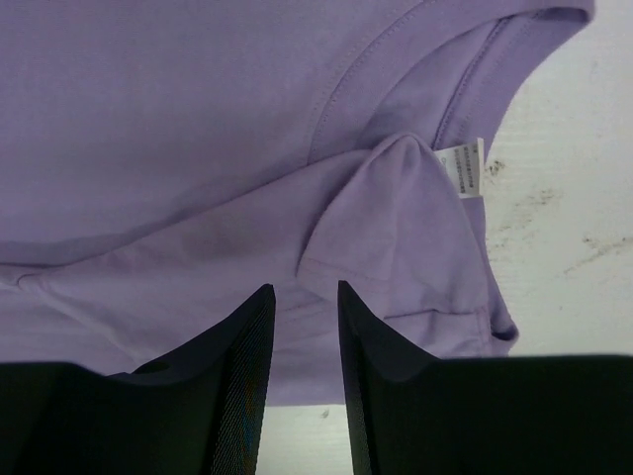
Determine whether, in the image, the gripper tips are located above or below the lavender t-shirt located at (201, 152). The gripper tips appear below the lavender t-shirt located at (201, 152) in the image.
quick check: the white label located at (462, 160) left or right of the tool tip Going by the photo, right.
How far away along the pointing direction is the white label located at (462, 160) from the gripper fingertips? 6.3 centimetres.
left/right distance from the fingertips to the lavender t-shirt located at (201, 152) It's 4.8 centimetres left.
